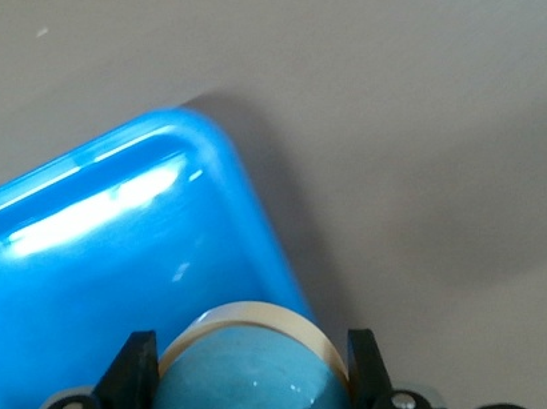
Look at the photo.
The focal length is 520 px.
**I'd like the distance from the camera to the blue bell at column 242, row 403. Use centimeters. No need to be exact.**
13

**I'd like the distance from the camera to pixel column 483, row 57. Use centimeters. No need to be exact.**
25

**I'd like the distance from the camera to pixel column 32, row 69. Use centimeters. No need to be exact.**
31

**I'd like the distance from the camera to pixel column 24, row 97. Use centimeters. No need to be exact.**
31

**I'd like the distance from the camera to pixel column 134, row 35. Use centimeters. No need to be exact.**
29

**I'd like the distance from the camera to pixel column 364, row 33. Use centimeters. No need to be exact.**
26

